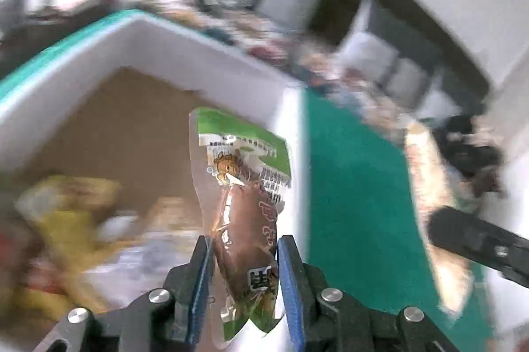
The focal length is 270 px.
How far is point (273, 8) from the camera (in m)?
1.109
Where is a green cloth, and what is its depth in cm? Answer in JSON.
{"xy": [365, 240], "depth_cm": 43.9}
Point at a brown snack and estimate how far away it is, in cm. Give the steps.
Position in the image: (244, 234)
Opposite edges: (213, 244), (276, 243)
Apparent span = √((276 - 213)² + (244 - 243)²) = 63 px
Actual span ≈ 3.0 cm
Depth = focal length × actual span / apparent span = 270 × 3.0 / 63 = 12.9 cm
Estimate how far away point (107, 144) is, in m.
0.322
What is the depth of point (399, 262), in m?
0.447
